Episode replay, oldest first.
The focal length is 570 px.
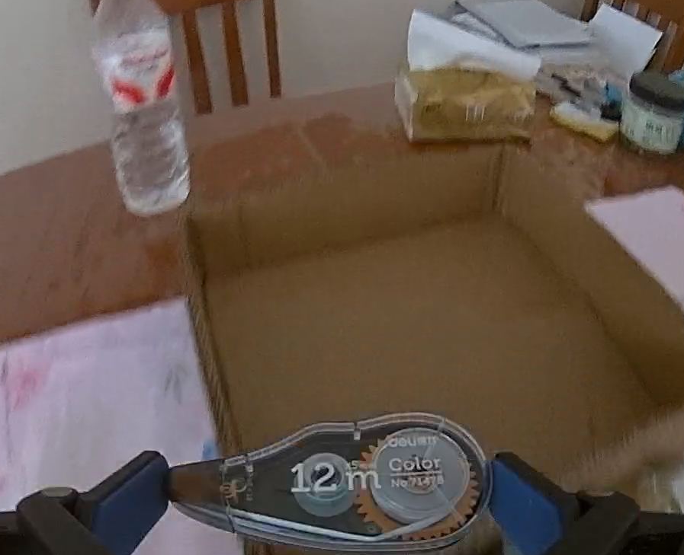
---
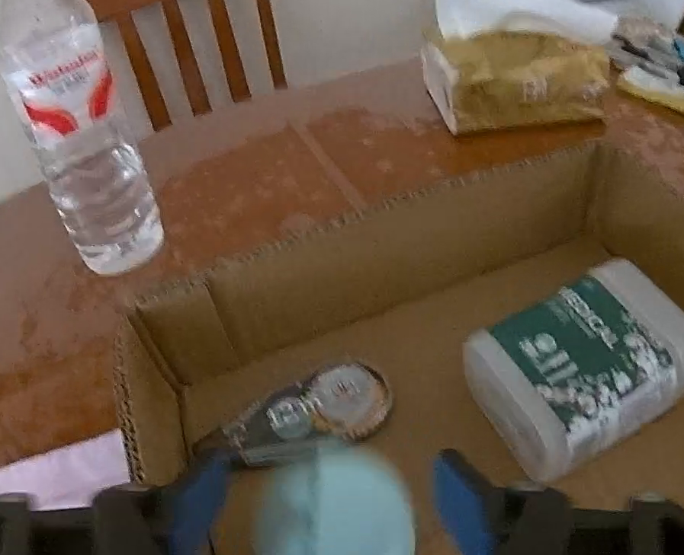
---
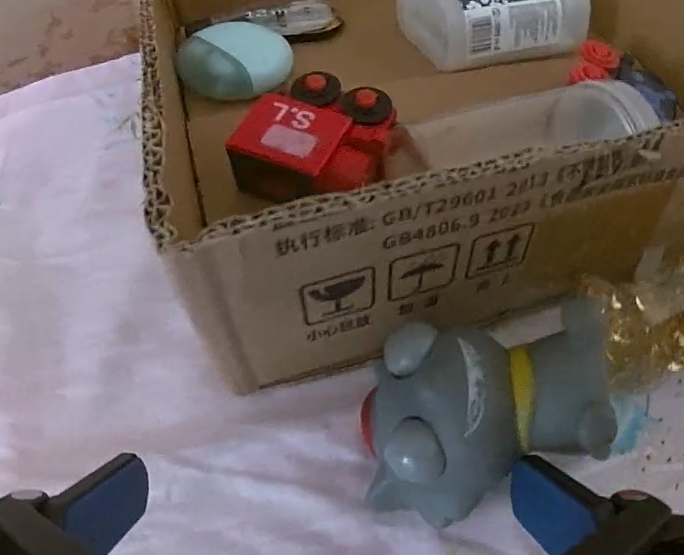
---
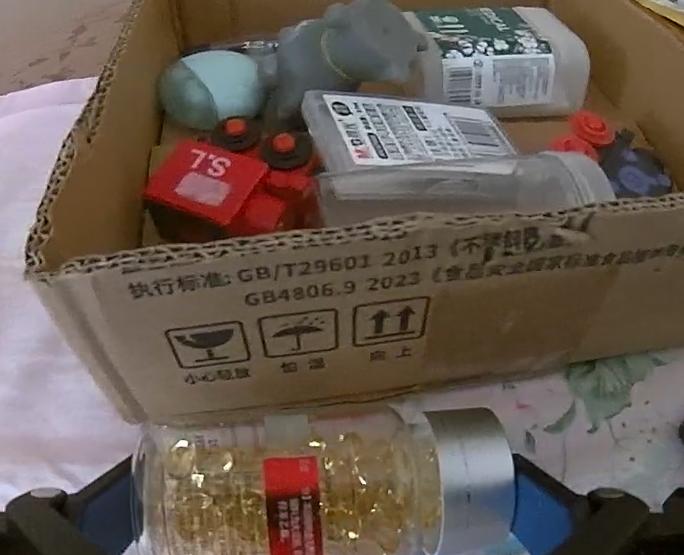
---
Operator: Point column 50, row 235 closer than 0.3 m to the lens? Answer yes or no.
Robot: Yes.
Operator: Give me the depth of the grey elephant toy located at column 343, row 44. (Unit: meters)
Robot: Looking through the camera, the grey elephant toy located at column 343, row 44 is about 0.213 m away.
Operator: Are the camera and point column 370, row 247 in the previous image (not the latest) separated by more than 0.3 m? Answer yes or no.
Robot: No.
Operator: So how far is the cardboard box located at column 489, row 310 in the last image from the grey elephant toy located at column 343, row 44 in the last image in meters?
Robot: The estimated distance from the grey elephant toy located at column 343, row 44 in the last image to the cardboard box located at column 489, row 310 in the last image is 0.126 m.
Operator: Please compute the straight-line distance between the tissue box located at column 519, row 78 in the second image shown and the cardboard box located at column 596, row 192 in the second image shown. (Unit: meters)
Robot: Straight-line distance, the tissue box located at column 519, row 78 in the second image shown to the cardboard box located at column 596, row 192 in the second image shown: 0.140 m.
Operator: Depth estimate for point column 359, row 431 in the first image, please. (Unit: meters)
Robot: The scene depth at point column 359, row 431 in the first image is 0.139 m.
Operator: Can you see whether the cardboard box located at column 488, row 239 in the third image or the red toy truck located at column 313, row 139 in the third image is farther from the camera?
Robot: Of the pair the cardboard box located at column 488, row 239 in the third image and the red toy truck located at column 313, row 139 in the third image, the one farther out is the red toy truck.
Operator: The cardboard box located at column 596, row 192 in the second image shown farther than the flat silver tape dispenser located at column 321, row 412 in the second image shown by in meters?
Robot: The cardboard box located at column 596, row 192 in the second image shown is more remote from the camera than the flat silver tape dispenser located at column 321, row 412 in the second image shown by 0.053 m.
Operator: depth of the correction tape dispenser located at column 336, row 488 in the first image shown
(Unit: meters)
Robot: The distance from the camera to the correction tape dispenser located at column 336, row 488 in the first image shown is 0.131 m.
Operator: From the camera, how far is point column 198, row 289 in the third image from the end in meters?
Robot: The camera sees point column 198, row 289 in the third image from the end at a depth of 0.230 m.
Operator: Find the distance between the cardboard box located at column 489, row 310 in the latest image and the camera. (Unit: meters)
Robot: The z-distance from the camera to the cardboard box located at column 489, row 310 in the latest image is 0.152 m.
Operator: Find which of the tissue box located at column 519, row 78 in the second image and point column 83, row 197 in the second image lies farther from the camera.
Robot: Checking the tissue box located at column 519, row 78 in the second image against point column 83, row 197 in the second image, the farther from the camera turns out to be the tissue box located at column 519, row 78 in the second image.
